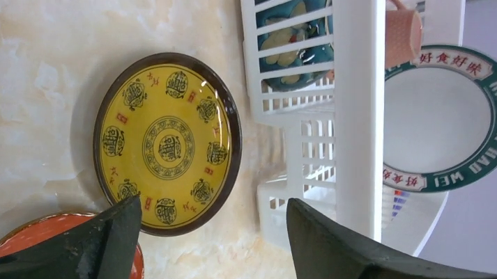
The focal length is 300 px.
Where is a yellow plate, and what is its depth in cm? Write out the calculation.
Location: (168, 131)
Endpoints: (167, 53), (167, 235)
Size in pixels = 235 - 53 = 182 px
Actual size ~ 14.7 cm
Distance from the camera = focal length * actual size / size in pixels = 300 * 14.7 / 182 = 24.2 cm
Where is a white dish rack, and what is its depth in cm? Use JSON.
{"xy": [326, 115], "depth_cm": 24.5}
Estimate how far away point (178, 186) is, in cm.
27.1
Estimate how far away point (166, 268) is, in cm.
27.5
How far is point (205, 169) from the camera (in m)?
0.29
